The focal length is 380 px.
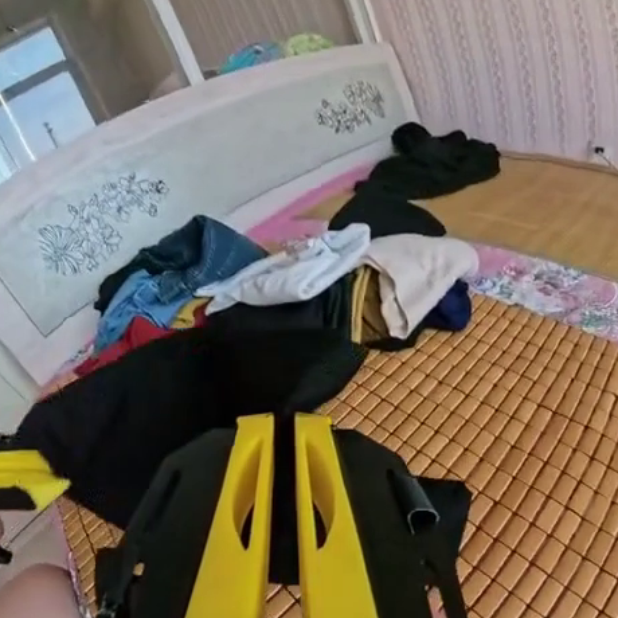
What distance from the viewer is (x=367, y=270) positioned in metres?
0.661

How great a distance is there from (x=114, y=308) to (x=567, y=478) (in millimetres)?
922

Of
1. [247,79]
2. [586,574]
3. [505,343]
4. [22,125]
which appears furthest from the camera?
[247,79]

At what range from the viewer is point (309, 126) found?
1357 mm

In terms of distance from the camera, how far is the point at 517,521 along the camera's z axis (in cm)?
33.2

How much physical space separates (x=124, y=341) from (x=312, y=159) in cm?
96.6

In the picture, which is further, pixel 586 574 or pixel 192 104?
pixel 192 104

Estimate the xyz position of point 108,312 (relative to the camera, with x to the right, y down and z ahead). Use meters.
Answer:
(-0.481, -0.012, 0.839)

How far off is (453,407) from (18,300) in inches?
43.52

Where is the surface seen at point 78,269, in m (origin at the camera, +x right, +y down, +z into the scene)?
(-0.653, -0.147, 0.978)

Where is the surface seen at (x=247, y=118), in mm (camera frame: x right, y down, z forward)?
(-191, -652, 1222)

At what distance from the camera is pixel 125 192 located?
1.032 metres

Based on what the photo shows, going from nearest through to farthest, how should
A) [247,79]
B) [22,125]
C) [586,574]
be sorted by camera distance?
1. [586,574]
2. [22,125]
3. [247,79]

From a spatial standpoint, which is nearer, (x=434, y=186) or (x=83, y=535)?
(x=83, y=535)

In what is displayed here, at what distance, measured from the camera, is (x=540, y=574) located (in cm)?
27.6

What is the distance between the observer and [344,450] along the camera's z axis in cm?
9.5

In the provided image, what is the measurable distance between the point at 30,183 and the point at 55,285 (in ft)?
1.005

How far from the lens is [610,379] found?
447 millimetres

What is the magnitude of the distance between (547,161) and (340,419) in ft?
4.493

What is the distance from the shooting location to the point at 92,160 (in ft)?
3.168

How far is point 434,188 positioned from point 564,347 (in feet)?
2.595

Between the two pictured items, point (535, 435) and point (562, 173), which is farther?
point (562, 173)

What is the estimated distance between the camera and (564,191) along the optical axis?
1017 millimetres
